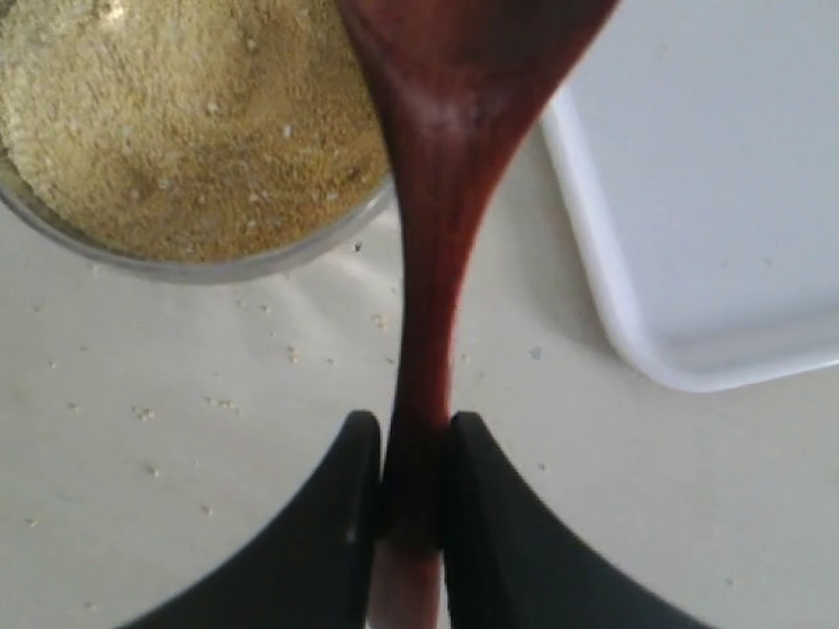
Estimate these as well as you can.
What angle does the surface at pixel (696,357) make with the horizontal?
27 degrees.

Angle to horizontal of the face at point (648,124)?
0 degrees.

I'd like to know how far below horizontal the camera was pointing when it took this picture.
78 degrees.

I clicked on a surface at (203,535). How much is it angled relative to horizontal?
0 degrees.

